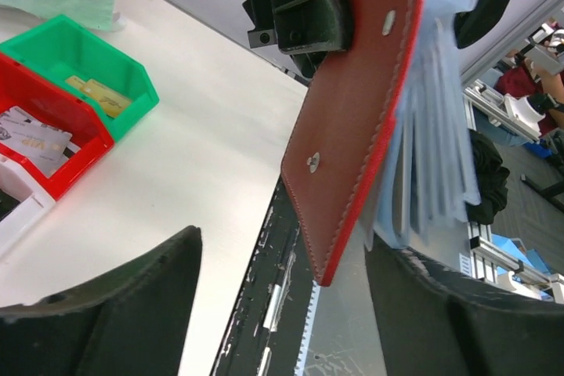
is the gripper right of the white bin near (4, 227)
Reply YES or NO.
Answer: YES.
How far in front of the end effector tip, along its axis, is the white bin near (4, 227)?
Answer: 128 mm or so.
